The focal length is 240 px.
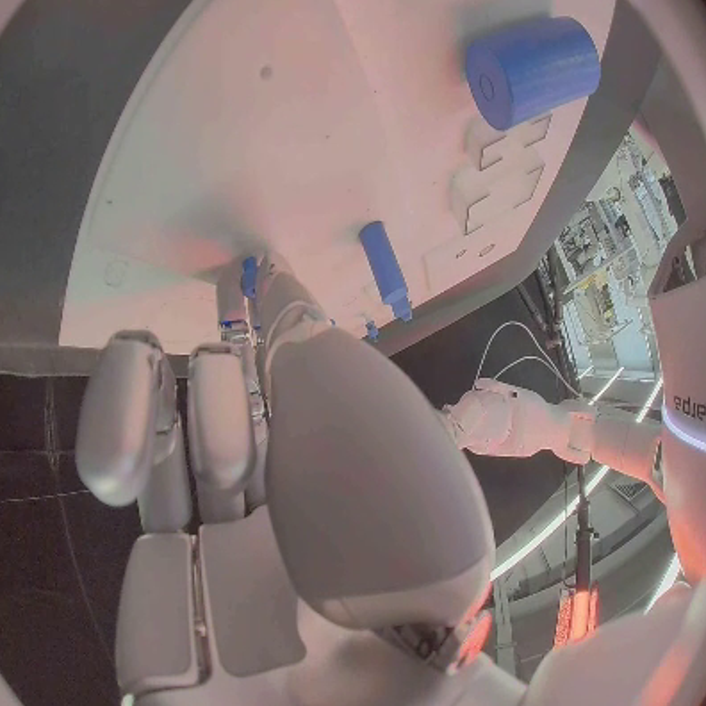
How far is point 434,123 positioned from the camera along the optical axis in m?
0.097

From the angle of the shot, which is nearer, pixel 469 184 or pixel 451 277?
pixel 469 184

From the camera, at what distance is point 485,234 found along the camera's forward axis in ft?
0.726

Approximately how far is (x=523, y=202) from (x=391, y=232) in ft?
0.377

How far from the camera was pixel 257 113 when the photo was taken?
6.3cm

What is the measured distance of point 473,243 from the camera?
23.0 cm

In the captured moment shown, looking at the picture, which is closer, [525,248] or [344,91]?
[344,91]

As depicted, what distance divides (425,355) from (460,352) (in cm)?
11.9

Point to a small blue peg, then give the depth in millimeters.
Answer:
[252, 277], 116 millimeters

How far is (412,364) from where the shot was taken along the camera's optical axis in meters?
0.773

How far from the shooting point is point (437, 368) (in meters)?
0.755

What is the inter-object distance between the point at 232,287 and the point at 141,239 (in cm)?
5.3

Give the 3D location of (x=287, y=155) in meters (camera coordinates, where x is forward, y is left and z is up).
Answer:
(0.085, 0.025, 0.066)

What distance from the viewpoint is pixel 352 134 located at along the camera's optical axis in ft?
0.293

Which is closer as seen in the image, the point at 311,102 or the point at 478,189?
the point at 311,102

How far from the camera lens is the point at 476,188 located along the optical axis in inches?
5.29

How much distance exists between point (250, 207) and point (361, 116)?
0.195 feet

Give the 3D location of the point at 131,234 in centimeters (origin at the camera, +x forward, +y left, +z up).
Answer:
(7.2, 9.6, 4.3)
